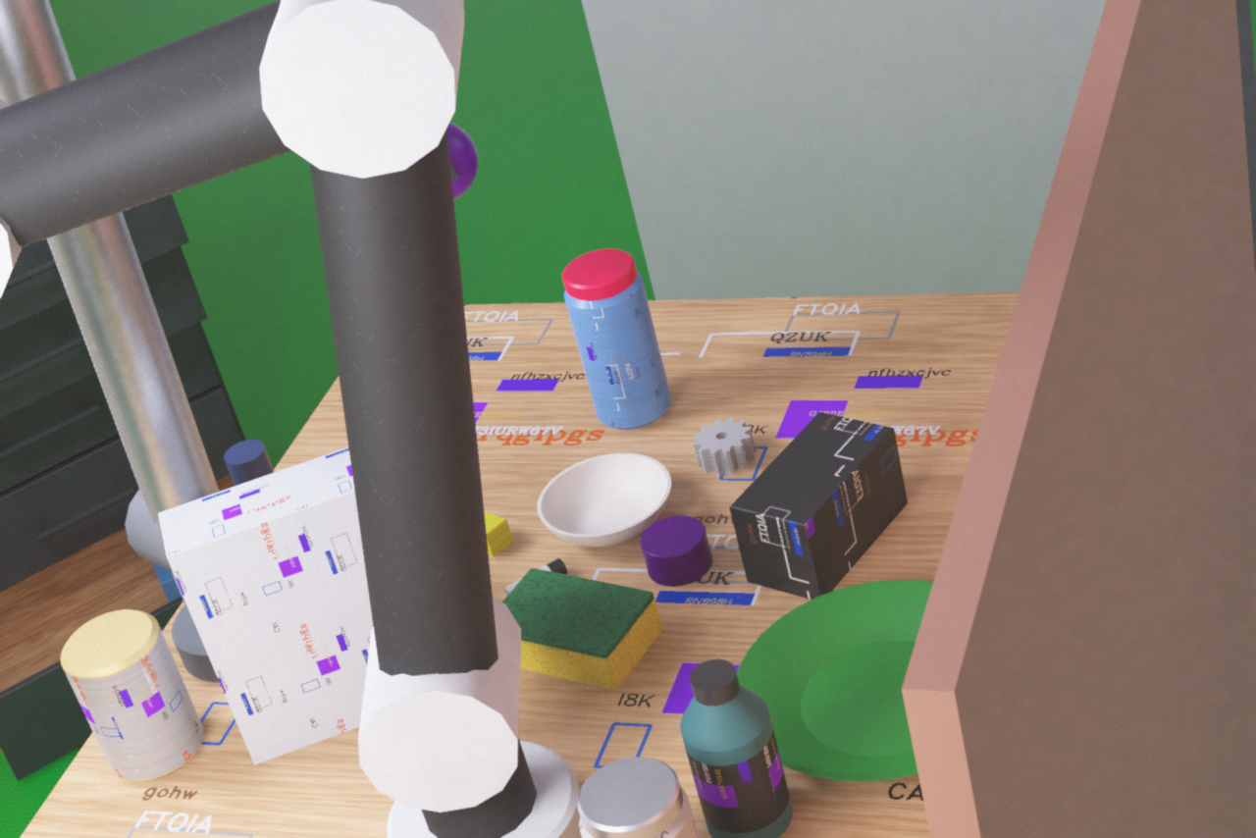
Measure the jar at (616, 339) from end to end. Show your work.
Actual span: about 15.4 cm
Edges: (594, 251), (638, 427)
Apparent span = sqrt((638 - 594)^2 + (427 - 251)^2) = 181 px
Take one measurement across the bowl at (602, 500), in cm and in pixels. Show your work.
Actual span: about 10.7 cm
Edges: (542, 521), (670, 478)
Apparent span = sqrt((670 - 542)^2 + (521 - 478)^2) = 135 px
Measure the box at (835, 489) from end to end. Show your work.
Actual span: about 15.9 cm
Edges: (749, 582), (893, 428)
Apparent span = sqrt((893 - 749)^2 + (582 - 428)^2) = 211 px
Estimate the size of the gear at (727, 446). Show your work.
Actual span: about 4.7 cm
Edges: (696, 453), (752, 441)
Apparent span = sqrt((752 - 696)^2 + (453 - 441)^2) = 57 px
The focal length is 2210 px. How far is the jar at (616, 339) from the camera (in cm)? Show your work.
Depth = focal length * actual span / apparent span = 2210 * 15.4 / 181 = 188.0 cm
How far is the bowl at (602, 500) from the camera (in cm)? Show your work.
Depth = focal length * actual span / apparent span = 2210 * 10.7 / 135 = 175.2 cm
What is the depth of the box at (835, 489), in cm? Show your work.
Depth = focal length * actual span / apparent span = 2210 * 15.9 / 211 = 166.5 cm
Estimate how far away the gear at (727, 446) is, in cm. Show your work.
Depth = focal length * actual span / apparent span = 2210 * 4.7 / 57 = 182.2 cm
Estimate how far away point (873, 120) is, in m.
3.391
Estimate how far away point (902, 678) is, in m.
1.543
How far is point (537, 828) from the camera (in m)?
1.453
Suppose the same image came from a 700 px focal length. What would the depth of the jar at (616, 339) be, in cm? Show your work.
Depth = focal length * actual span / apparent span = 700 * 15.4 / 181 = 59.6 cm
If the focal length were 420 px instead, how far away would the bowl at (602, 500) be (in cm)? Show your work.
Depth = focal length * actual span / apparent span = 420 * 10.7 / 135 = 33.3 cm
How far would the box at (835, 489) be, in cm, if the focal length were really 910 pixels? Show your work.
Depth = focal length * actual span / apparent span = 910 * 15.9 / 211 = 68.6 cm
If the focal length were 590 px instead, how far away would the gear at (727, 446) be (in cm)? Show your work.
Depth = focal length * actual span / apparent span = 590 * 4.7 / 57 = 48.6 cm
